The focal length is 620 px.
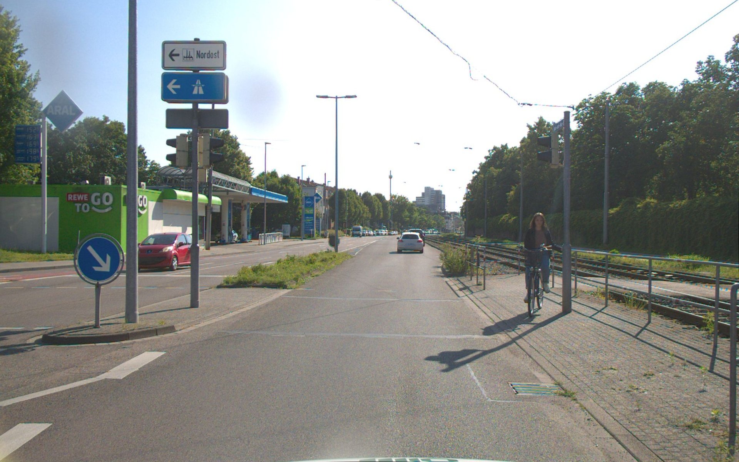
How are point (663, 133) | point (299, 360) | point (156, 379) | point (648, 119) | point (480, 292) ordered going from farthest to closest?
point (648, 119)
point (663, 133)
point (480, 292)
point (299, 360)
point (156, 379)

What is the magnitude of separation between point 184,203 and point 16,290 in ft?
99.8

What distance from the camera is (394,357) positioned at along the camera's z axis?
7421 millimetres

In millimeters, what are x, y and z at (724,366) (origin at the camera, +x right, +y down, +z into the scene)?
(3747, 1424, 6666)

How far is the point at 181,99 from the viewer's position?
37.8 ft

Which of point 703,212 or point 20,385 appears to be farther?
point 703,212

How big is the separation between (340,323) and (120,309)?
4.18m

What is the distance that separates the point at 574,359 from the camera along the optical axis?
7.34 meters

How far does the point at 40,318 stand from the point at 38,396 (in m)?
5.63

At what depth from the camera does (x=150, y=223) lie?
38.7 m

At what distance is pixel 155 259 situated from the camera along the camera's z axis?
23.6 m

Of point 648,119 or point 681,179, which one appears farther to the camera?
point 648,119

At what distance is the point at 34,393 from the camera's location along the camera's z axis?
571 cm

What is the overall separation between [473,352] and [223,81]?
6803mm

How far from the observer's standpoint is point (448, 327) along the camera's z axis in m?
9.76

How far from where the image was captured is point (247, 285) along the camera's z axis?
1599 centimetres

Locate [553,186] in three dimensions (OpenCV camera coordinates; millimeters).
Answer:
(22110, -4814, 77115)

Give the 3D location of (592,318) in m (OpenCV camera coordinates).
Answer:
(3.58, 1.43, 10.25)

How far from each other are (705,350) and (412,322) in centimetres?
435

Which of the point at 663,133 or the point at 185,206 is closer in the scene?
the point at 185,206

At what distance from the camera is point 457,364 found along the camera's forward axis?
7.10m

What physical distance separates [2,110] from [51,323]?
45.6 metres

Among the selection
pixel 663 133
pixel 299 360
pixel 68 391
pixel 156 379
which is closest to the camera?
pixel 68 391
